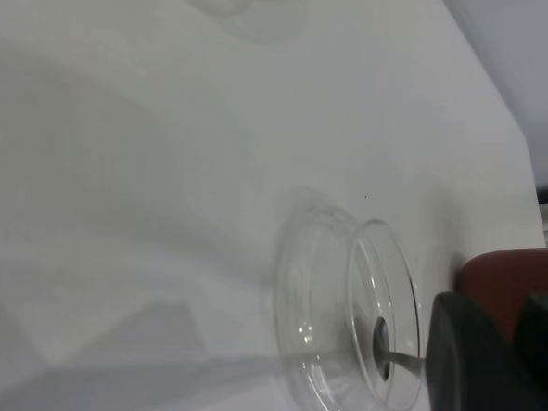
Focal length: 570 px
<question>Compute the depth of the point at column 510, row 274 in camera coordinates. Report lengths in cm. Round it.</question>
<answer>35</answer>
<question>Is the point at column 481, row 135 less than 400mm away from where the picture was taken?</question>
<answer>No</answer>
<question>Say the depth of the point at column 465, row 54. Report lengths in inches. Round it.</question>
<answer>22</answer>
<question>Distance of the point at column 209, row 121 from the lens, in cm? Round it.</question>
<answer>18</answer>
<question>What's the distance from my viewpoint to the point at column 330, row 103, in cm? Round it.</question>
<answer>26</answer>
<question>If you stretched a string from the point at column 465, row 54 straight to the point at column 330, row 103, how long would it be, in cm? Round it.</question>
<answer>36</answer>
